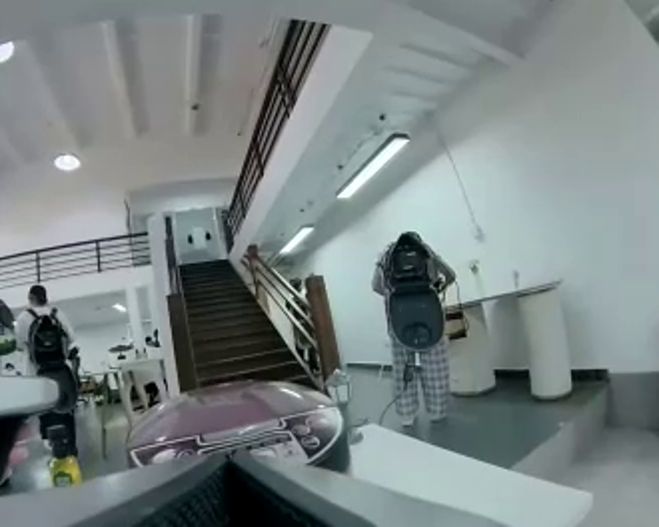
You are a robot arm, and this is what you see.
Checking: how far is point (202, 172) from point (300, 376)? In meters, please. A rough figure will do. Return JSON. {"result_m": 6.0}
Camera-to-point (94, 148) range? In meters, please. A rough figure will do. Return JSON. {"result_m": 5.9}
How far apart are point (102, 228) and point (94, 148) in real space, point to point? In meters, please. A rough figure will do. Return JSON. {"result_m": 2.2}
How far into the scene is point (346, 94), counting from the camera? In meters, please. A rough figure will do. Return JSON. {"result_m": 2.2}
